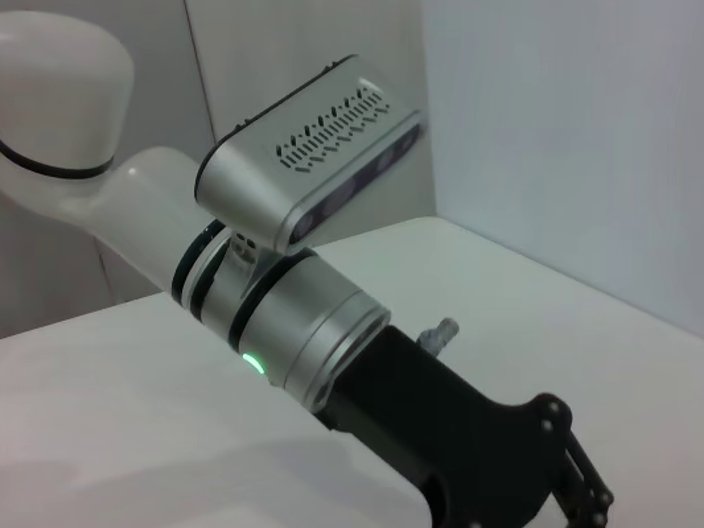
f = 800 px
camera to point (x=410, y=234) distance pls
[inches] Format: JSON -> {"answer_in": 34.0}
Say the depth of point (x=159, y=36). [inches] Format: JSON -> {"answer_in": 76.8}
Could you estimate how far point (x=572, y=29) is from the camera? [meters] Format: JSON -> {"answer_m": 0.638}
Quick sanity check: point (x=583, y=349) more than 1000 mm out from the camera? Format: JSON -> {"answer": false}
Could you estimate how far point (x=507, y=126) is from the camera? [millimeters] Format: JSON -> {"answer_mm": 746}
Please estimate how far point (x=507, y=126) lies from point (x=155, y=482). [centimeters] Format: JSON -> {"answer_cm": 44.6}
